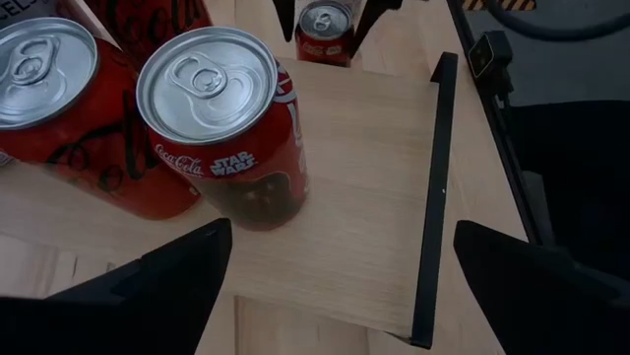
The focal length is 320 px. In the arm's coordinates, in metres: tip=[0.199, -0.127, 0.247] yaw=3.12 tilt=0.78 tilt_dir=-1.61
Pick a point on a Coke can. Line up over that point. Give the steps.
Coke can: pixel (218, 99)
Going straight down, the gripper lands at: (330, 280)
Gap right in the picture ≈ -0.047 m
Gap up in the picture ≈ 0.049 m
Picture right, in the arm's axes = (cos(yaw), sin(yaw)) = (cos(3.12), sin(3.12)) = (-1.000, 0.022)
Picture up, in the arm's axes = (-sin(yaw), cos(yaw)) = (-0.022, -1.000)
Move = gap right * picture right + gap up * picture up = -0.047 * (-1.000, 0.022) + 0.049 * (-0.022, -1.000) = (0.046, -0.050) m
Goal = tip + move = (0.199, -0.127) + (0.046, -0.050) = (0.245, -0.177) m
Length of the move = sqrt(0.046^2 + (-0.050)^2) = 0.068 m
Already lined up (within 0.02 m)? 0.068 >= 0.02, so no
